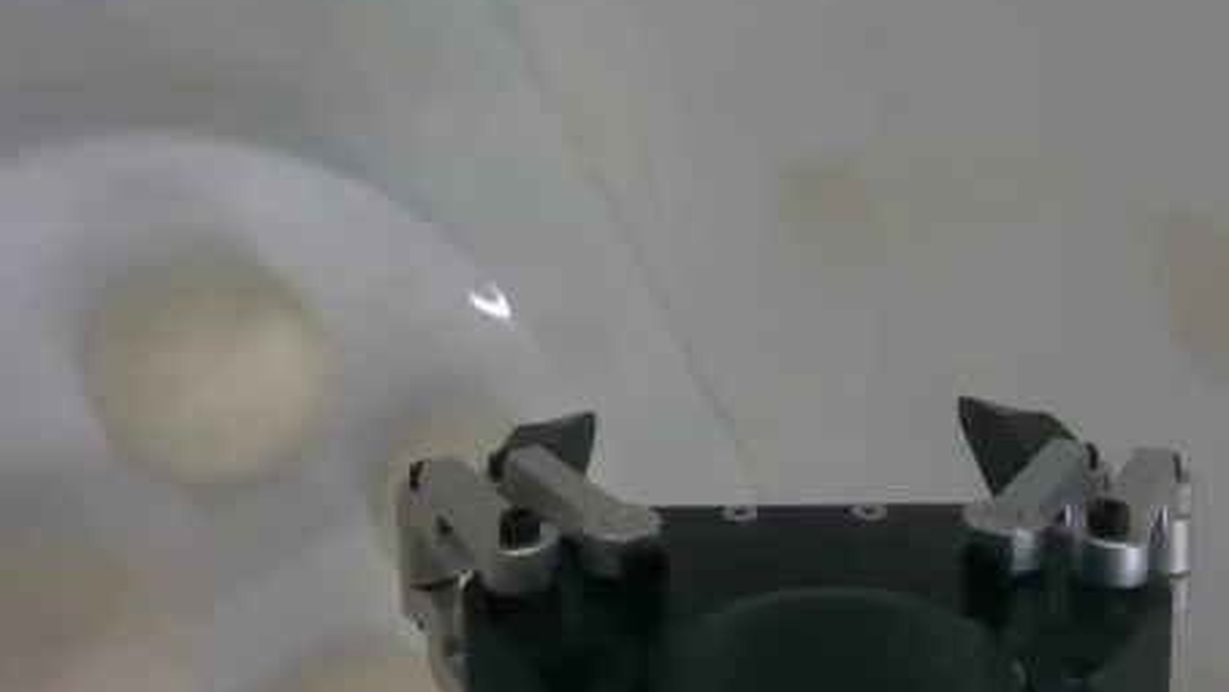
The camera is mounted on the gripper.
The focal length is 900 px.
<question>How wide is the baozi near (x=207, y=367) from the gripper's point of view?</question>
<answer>9.5 cm</answer>
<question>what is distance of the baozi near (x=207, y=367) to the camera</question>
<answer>34.3 cm</answer>
